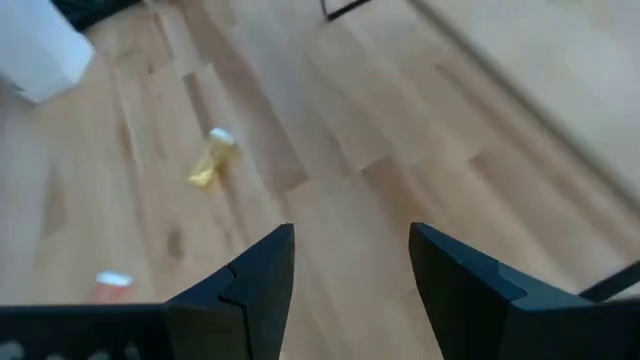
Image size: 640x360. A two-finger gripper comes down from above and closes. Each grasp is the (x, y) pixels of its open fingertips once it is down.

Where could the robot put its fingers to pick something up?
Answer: [[107, 297], [120, 263]]

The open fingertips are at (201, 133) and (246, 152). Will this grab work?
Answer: Yes

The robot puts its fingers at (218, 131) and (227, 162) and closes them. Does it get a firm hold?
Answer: Yes

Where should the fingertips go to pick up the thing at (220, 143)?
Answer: [[213, 127], [231, 167]]

